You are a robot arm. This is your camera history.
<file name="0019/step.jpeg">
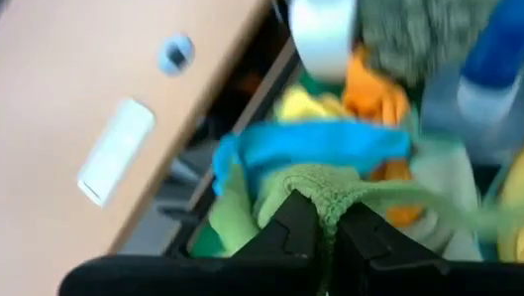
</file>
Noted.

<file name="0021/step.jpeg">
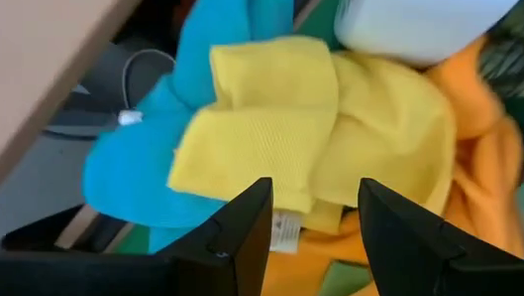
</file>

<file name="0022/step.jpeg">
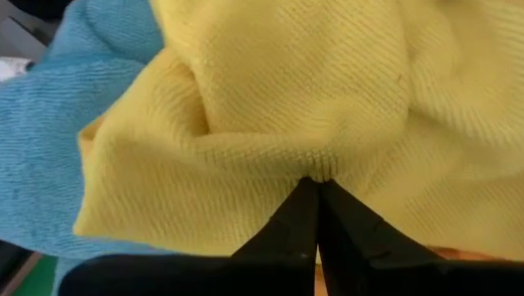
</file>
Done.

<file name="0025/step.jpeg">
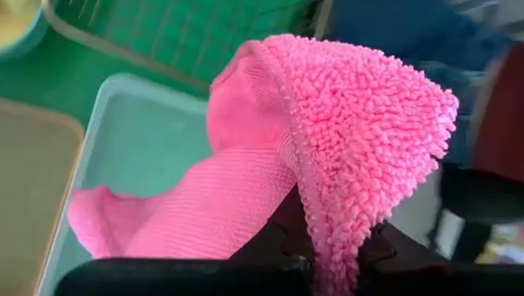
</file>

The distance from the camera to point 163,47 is 0.374m.
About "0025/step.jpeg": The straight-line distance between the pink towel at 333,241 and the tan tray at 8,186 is 0.361m.
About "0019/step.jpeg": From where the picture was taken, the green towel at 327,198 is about 0.087m away.
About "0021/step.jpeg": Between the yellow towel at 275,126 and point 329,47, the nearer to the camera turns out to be the yellow towel at 275,126.
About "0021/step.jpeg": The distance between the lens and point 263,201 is 0.087m.
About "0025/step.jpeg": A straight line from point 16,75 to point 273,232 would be 0.356m long.
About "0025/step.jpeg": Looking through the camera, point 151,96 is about 0.342m away.
